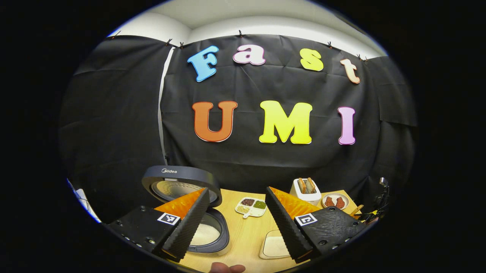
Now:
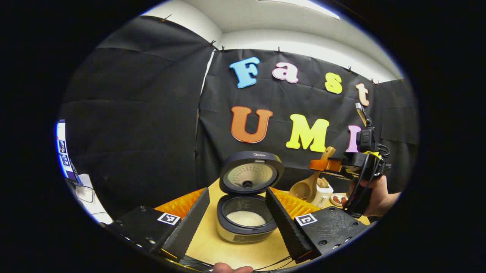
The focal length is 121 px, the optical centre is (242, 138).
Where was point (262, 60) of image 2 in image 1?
[221, 47]
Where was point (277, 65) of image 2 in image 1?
[238, 49]
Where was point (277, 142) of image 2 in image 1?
[248, 138]
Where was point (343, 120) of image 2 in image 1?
[330, 102]
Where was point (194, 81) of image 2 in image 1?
[152, 84]
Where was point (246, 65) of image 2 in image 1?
[204, 56]
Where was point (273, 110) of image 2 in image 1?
[238, 100]
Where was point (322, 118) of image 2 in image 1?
[303, 102]
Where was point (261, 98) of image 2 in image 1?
[223, 88]
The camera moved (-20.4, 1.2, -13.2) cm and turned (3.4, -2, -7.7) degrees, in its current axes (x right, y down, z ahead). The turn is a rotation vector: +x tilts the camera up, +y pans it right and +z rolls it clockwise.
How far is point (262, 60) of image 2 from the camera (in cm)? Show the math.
In image 1: (221, 47)
Lens distortion: too large to triangulate
Depth by eye ≈ 85.4 cm
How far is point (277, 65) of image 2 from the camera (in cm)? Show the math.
In image 1: (238, 49)
Lens distortion: too large to triangulate
Depth by eye ≈ 83.1 cm
